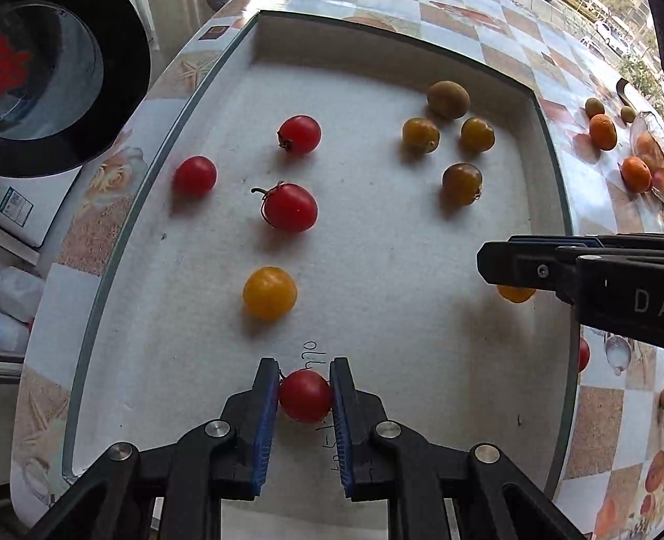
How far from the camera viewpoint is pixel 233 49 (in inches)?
6.14

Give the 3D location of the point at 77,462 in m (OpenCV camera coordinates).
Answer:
(-0.100, 0.076, 0.080)

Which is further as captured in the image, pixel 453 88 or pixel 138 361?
pixel 453 88

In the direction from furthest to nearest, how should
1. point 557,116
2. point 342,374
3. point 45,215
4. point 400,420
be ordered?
point 45,215, point 557,116, point 400,420, point 342,374

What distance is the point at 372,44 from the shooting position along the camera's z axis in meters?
0.186

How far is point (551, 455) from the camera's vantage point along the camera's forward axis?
107 millimetres

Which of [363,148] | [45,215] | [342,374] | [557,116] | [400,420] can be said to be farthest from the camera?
[45,215]

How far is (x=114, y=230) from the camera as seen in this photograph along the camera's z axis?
0.145 meters

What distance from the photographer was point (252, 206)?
15.3cm

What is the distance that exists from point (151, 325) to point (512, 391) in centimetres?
18.2

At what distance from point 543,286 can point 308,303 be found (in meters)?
0.101

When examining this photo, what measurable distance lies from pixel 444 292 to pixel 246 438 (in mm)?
114

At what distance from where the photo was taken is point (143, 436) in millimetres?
113

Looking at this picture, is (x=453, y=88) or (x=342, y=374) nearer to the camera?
(x=342, y=374)

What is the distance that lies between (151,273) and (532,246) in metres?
0.168

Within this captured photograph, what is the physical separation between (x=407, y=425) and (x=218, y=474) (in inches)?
3.62

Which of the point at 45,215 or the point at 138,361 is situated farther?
the point at 45,215

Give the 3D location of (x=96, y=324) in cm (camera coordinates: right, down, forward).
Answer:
(-9.0, 2.0, 9.9)

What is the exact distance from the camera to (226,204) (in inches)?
6.00

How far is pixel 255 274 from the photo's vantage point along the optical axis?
12.6cm

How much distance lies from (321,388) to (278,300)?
0.038 m

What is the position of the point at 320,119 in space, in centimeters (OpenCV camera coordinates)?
(-0.6, -8.9, 17.8)

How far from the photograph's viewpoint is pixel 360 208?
0.160 m
